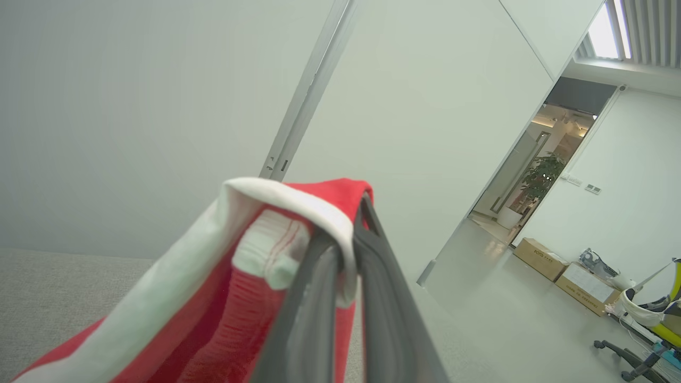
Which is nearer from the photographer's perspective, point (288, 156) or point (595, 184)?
point (288, 156)

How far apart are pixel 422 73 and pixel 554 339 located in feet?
7.048

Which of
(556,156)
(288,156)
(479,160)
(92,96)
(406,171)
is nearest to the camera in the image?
(92,96)

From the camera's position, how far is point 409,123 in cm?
88.3

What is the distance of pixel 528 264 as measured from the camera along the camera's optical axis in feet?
10.847

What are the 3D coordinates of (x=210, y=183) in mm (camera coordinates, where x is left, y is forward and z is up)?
(330, 665, -1)

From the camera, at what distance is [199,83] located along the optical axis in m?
0.556

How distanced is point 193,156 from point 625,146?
4454mm

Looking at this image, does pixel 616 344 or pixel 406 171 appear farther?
pixel 616 344

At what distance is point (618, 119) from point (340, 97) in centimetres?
418.1

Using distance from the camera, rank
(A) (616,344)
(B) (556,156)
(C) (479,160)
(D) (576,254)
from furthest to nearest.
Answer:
1. (B) (556,156)
2. (D) (576,254)
3. (A) (616,344)
4. (C) (479,160)

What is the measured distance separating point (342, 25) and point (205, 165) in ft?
1.597

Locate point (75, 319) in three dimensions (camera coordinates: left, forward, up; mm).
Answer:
(293, 272, -151)

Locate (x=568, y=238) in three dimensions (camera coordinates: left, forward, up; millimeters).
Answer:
(-2905, 3191, -692)

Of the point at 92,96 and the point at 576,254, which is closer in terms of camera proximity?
the point at 92,96

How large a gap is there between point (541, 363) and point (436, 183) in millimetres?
1333

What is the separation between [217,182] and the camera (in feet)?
2.191

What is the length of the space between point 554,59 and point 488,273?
192.9cm

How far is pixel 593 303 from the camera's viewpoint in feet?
9.011

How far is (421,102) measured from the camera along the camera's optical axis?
866 millimetres

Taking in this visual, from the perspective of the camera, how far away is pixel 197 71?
21.46 inches

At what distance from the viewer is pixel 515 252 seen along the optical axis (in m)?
3.500

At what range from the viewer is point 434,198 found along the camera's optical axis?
3.730ft
